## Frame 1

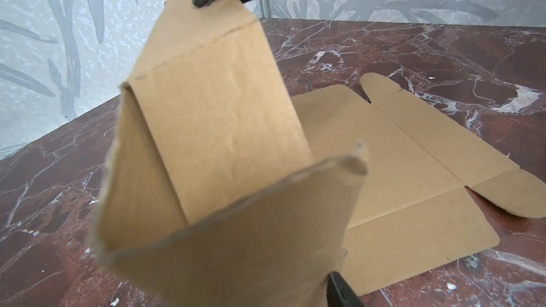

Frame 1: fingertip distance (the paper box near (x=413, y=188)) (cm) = 16.3
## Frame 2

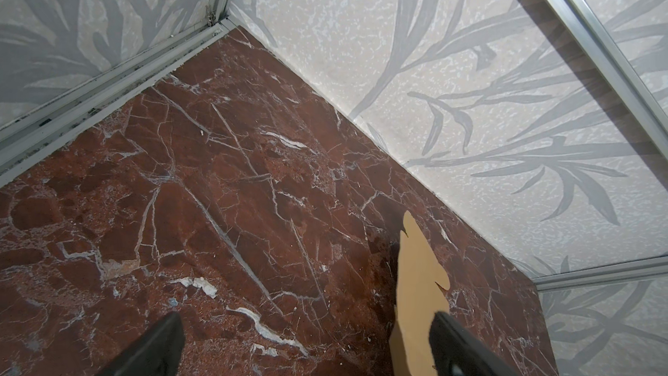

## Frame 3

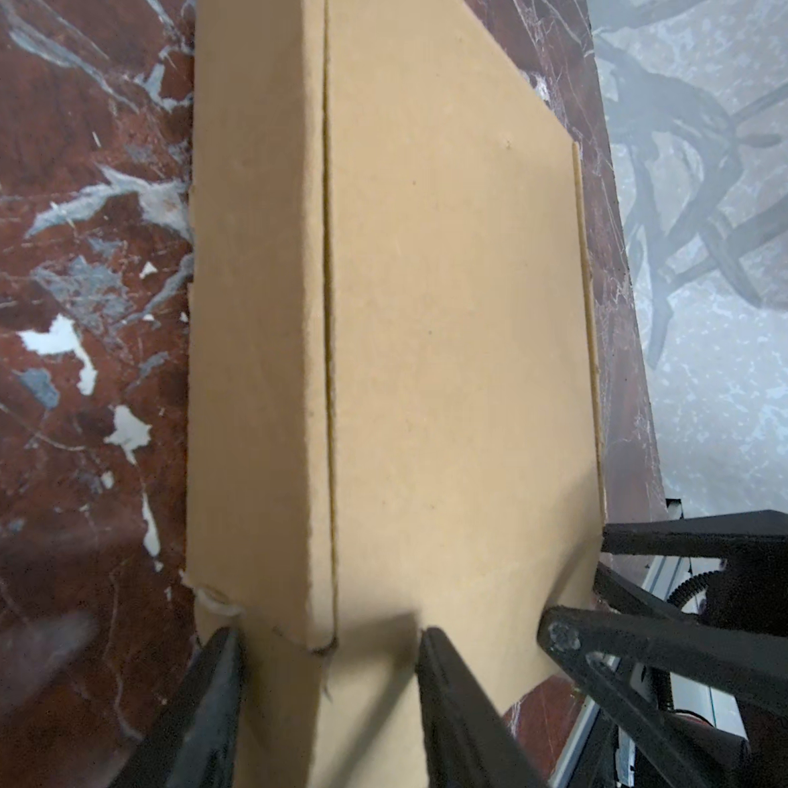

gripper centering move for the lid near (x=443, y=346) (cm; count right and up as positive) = [+2.8, +4.9]
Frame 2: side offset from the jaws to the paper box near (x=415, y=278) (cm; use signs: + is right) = +20.9
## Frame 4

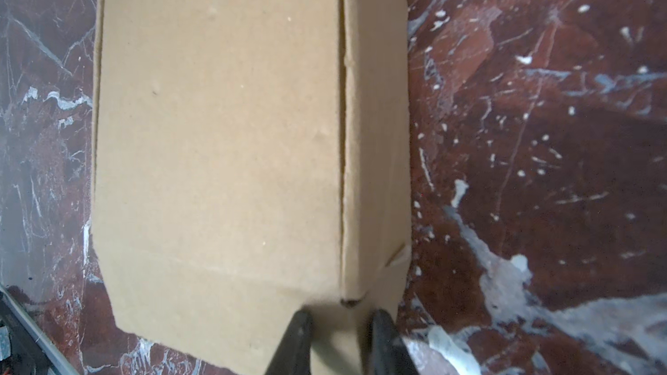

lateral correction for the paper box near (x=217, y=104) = left
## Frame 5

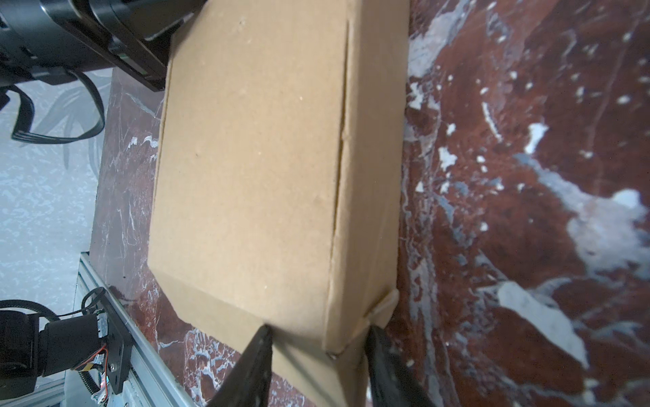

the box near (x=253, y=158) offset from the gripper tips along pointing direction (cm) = 3.5
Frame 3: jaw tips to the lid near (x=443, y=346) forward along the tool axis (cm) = 4.2
